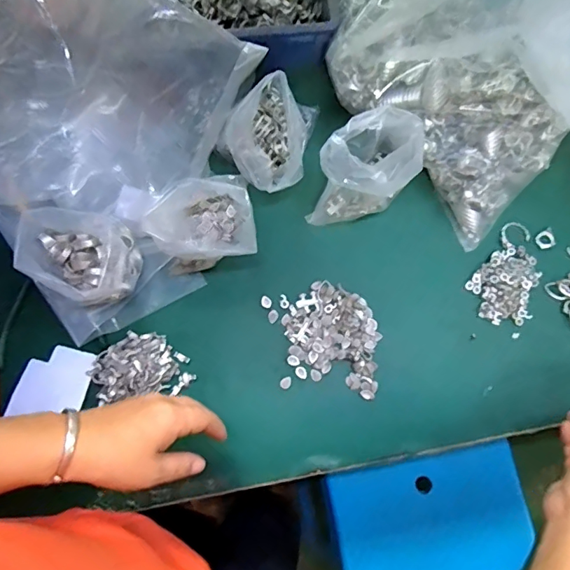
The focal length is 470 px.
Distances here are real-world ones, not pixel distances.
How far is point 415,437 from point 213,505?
415mm

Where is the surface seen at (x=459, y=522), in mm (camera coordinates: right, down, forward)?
(259, 352, 697)

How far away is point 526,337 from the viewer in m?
0.510

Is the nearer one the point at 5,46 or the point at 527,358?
the point at 5,46

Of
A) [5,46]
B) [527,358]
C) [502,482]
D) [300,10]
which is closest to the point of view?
[5,46]

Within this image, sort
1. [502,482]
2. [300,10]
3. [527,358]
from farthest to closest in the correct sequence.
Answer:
[502,482] > [300,10] > [527,358]

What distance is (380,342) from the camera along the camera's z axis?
1.674ft

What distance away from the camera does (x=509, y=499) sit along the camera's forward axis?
0.694 meters

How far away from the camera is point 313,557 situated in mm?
1035

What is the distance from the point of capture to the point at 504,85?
0.458 metres

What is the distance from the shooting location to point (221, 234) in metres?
0.513

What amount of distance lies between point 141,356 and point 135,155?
240 mm

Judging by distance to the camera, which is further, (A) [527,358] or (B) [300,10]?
(B) [300,10]

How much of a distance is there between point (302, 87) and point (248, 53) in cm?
10.0

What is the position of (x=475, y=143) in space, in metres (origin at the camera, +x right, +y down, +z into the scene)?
(0.206, -0.153, 0.509)

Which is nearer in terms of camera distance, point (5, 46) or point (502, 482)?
point (5, 46)

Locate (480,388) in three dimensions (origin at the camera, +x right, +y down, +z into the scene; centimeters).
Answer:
(20.6, 11.0, 49.7)

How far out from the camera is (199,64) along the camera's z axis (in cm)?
54.2

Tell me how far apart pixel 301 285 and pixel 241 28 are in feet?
0.999

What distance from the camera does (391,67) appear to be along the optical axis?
18.95 inches

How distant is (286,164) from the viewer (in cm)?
52.3

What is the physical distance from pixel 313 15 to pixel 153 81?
20.9 cm

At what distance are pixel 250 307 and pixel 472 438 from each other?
0.269 m
